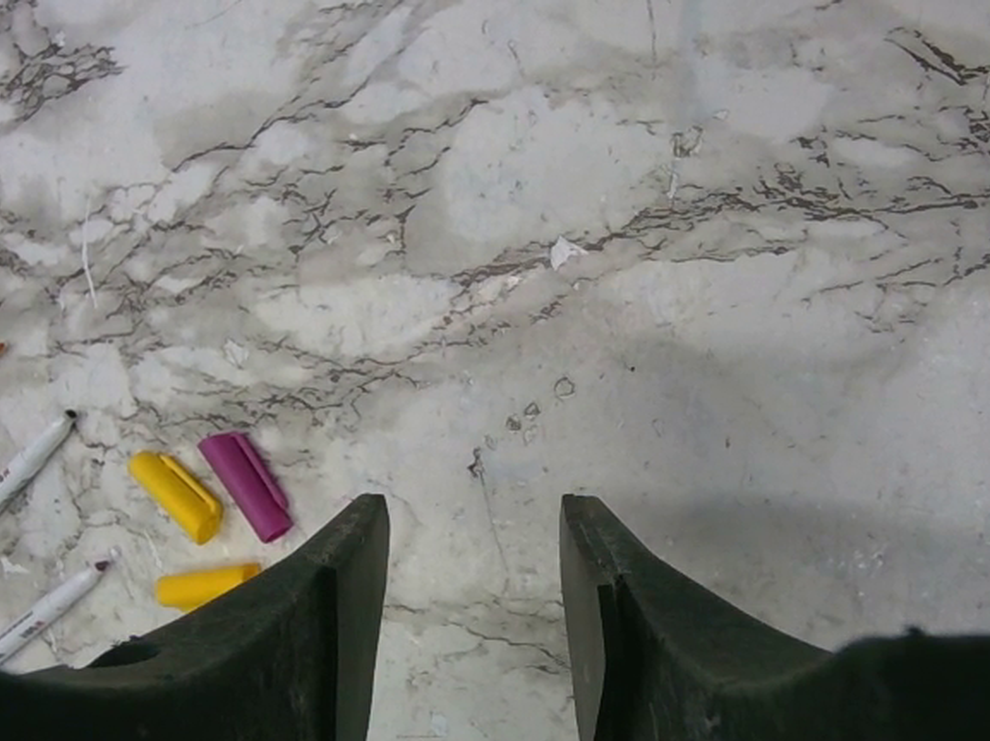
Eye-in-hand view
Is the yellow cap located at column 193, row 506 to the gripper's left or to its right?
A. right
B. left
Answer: B
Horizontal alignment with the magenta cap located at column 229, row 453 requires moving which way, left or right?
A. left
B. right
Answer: A
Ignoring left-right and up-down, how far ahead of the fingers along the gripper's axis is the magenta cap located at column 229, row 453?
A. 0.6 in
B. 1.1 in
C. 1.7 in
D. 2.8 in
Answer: D
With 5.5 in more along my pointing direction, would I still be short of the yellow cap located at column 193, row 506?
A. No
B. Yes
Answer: A
